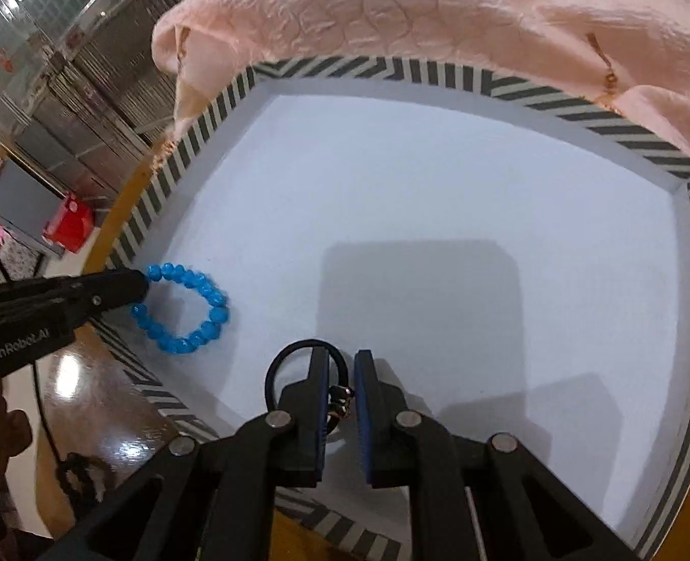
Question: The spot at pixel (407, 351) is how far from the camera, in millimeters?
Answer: 129

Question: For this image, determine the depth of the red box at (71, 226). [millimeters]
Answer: 1644

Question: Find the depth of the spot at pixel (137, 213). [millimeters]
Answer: 170

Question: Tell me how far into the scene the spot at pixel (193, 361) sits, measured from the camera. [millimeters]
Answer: 155

